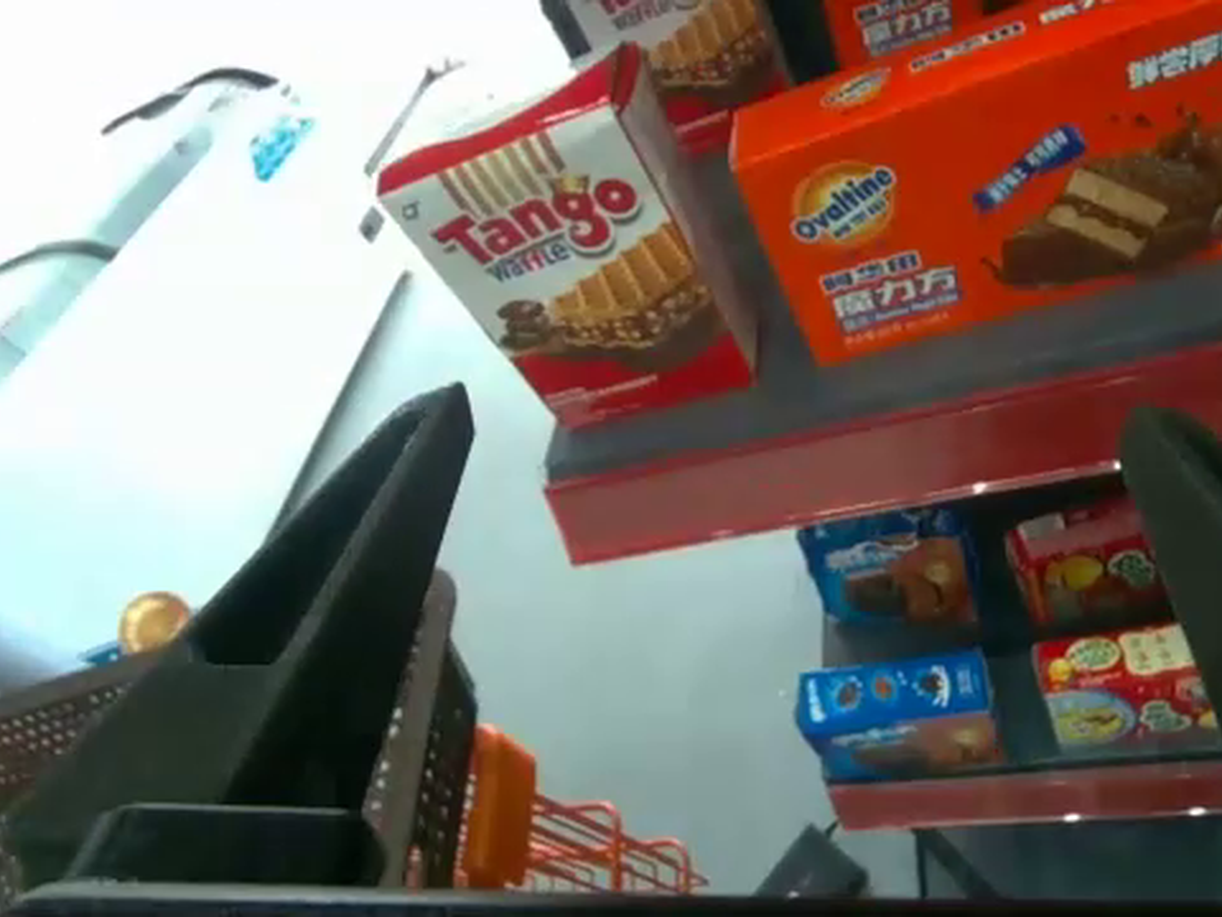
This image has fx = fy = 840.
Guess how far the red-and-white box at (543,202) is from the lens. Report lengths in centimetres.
roughly 30.0 centimetres
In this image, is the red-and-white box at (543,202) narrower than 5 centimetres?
no
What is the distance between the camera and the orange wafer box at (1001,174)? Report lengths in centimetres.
roughly 28.3 centimetres
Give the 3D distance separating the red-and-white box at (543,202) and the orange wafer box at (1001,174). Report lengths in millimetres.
roughly 159 millimetres
